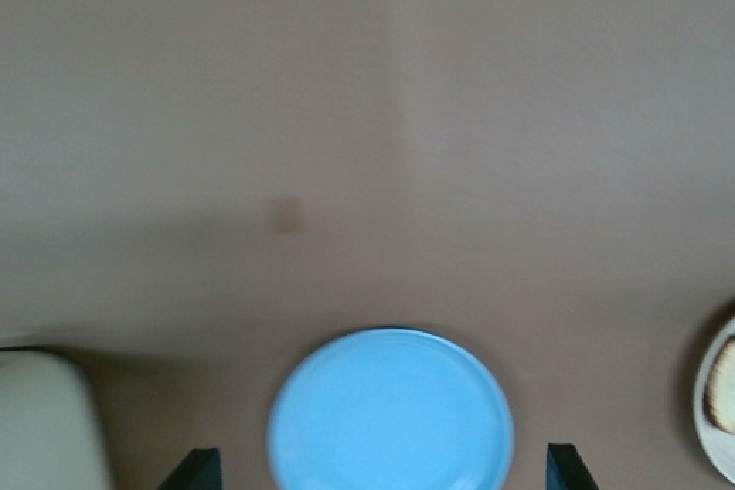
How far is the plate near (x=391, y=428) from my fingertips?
Approx. 12.7 inches
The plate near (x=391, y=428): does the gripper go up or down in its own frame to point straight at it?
Down
